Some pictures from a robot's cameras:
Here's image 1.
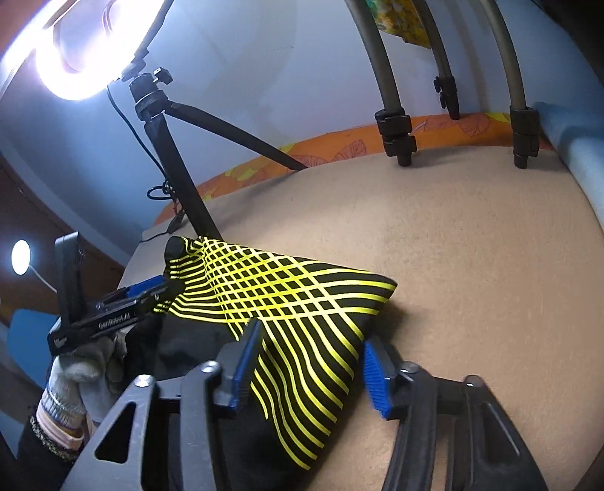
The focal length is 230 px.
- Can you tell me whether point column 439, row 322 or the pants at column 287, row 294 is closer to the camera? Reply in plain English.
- It's point column 439, row 322.
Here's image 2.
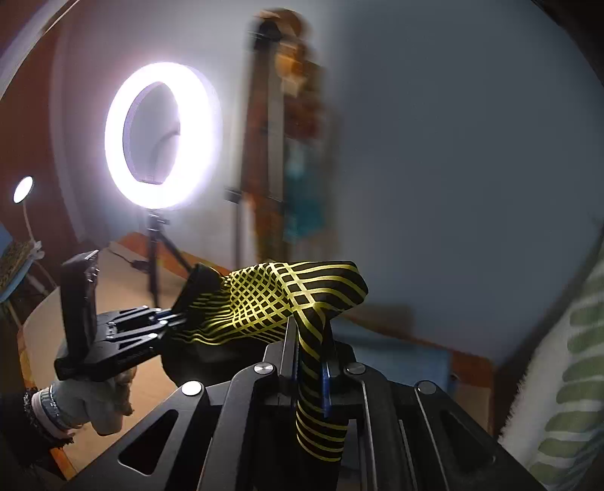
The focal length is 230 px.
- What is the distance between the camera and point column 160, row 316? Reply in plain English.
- Roughly 7.5 in from the viewpoint.
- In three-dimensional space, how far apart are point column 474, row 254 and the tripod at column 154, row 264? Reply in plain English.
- Estimated: 23.1 in.
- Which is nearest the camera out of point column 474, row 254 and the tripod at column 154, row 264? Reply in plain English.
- Looks like point column 474, row 254.
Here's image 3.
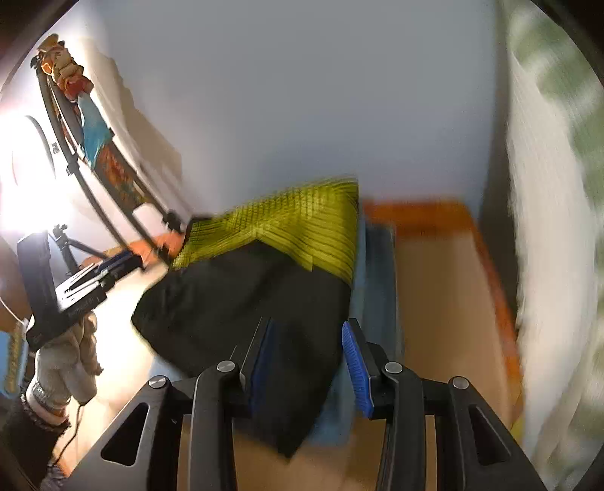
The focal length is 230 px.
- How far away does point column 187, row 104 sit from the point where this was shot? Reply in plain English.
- It's 8.8 in away.
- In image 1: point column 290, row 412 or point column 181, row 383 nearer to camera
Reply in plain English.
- Point column 181, row 383 is in front.
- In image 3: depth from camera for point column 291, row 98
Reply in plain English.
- Around 8.5 in.
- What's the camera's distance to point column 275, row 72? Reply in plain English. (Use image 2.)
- The depth is 7.9 in.
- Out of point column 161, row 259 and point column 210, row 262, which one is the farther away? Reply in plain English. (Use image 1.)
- Point column 161, row 259 is deeper.
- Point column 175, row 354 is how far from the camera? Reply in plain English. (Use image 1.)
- 6.9 in, roughly.
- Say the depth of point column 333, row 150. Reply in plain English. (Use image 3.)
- Estimated at 10.4 in.
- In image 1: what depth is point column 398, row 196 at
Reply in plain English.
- Somewhere near 6.1 in.
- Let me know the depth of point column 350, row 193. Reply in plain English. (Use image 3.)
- Its depth is about 8.9 in.
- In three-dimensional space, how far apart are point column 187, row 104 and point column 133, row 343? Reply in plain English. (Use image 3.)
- I get 13.4 in.
